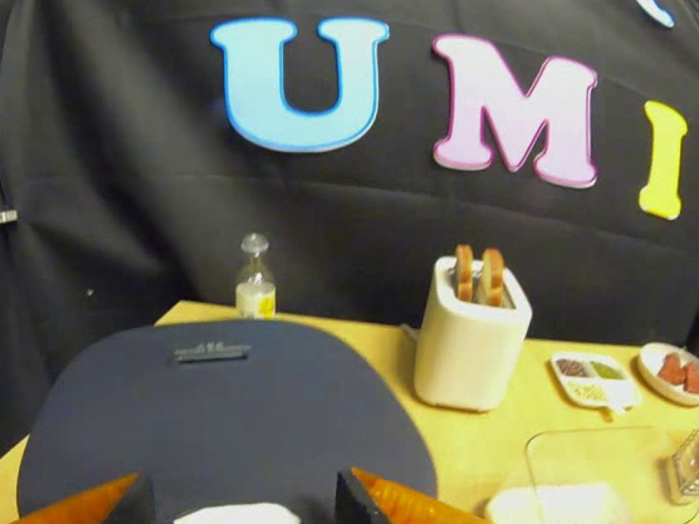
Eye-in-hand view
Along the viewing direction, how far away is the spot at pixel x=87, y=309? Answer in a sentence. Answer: The camera sees the spot at pixel x=87, y=309 at a depth of 773 mm.
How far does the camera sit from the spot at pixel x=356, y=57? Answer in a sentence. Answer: The depth at the spot at pixel x=356, y=57 is 701 mm.
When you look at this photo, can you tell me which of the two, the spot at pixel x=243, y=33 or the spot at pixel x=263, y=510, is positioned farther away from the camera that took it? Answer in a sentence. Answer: Measured from the camera, the farther of the spot at pixel x=243, y=33 and the spot at pixel x=263, y=510 is the spot at pixel x=243, y=33.
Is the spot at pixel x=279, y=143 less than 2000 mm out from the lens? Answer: yes
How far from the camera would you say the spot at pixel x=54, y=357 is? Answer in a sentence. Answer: The spot at pixel x=54, y=357 is at a depth of 741 mm.
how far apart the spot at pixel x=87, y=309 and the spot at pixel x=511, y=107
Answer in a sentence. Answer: The distance separating the spot at pixel x=87, y=309 and the spot at pixel x=511, y=107 is roughly 1059 mm.
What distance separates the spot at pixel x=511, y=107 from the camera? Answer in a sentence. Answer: The estimated depth of the spot at pixel x=511, y=107 from the camera is 725 mm.
